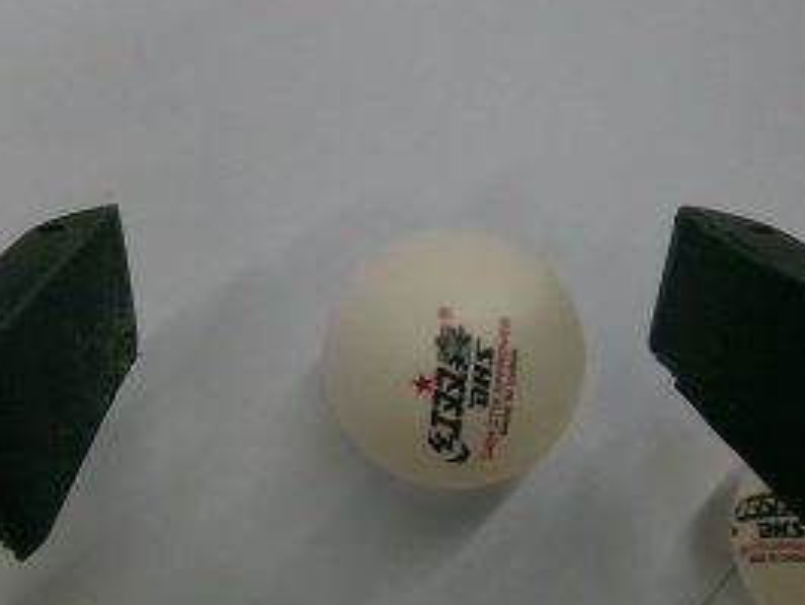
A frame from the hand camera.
Question: What's the minimum gripper opening that fits around the white ball at pixel (454, 354)?
Answer: Maybe 3.6 cm.

